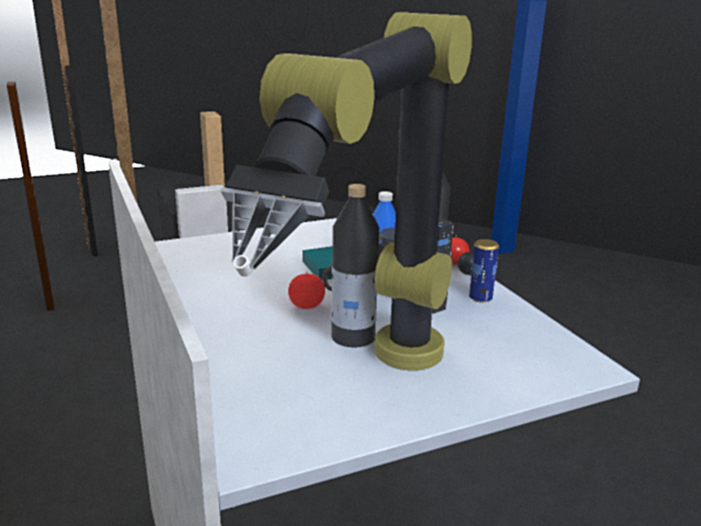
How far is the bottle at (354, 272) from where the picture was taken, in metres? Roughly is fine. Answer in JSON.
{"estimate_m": 1.2}

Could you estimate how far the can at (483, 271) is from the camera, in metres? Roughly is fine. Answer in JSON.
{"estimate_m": 1.5}

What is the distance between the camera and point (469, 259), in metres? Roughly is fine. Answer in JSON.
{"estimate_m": 1.6}

